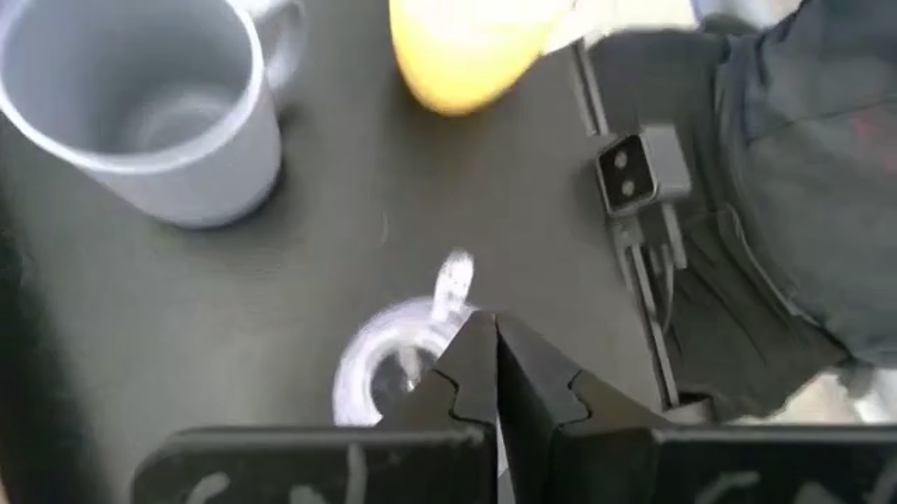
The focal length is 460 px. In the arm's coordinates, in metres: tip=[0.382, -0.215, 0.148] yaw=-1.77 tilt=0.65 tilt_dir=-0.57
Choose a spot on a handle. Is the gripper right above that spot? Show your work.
Handle: at (278, 25)
Spot straight below the gripper: (401, 358)
Offset right in the image ≈ -0.080 m
Offset up in the image ≈ 0.195 m
Image right, in the arm's axes = (cos(yaw), sin(yaw)) = (cos(-1.77), sin(-1.77)) = (-0.198, -0.980)
Image up, in the arm's axes = (-sin(yaw), cos(yaw)) = (0.980, -0.198)
Move = offset right × image right + offset up × image up = -0.080 × (-0.198, -0.980) + 0.195 × (0.980, -0.198) = (0.207, 0.040) m
Target = tip + move = (0.382, -0.215) + (0.207, 0.040) = (0.589, -0.175) m
Length of the move = √(0.207² + 0.040²) = 0.211 m
Lined up (within 0.02 m)? 0.211 ≥ 0.02, so no
